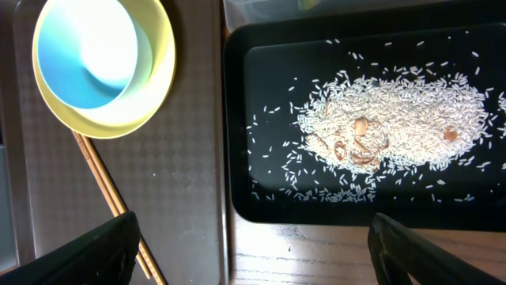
how far do the fingers have to go forward to get to the light blue bowl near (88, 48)
Measure in cm. -> 25.5
Under 10 centimetres from my fingertips to the black tray near (277, 51)? -> no
With respect to the gripper, is the chopstick near (109, 192) located on the left or on the right? -> left
Along the gripper's forward direction, how far do the fingertips have left to the chopstick near (109, 192)? Measure in cm. -> 19.5
Tell me the sideways offset of the light blue bowl relative to the end effector. Measure in cm. -> left: 19.9
